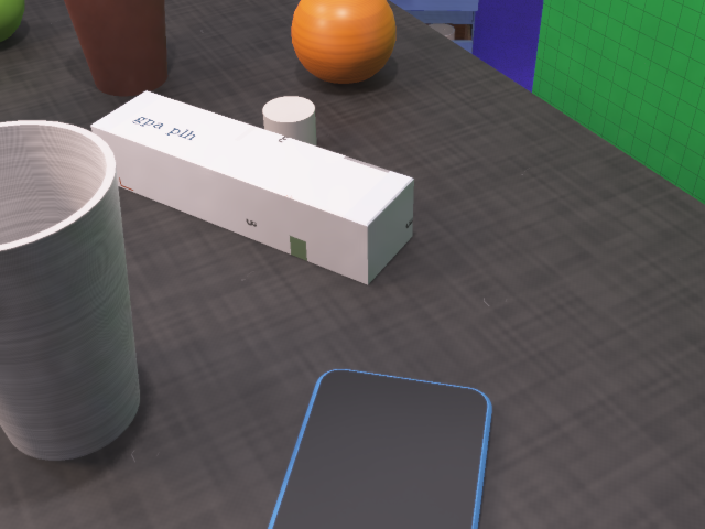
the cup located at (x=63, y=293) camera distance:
28.3 centimeters
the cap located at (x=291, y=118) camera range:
48.7 centimeters
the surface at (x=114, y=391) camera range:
33.2 centimeters
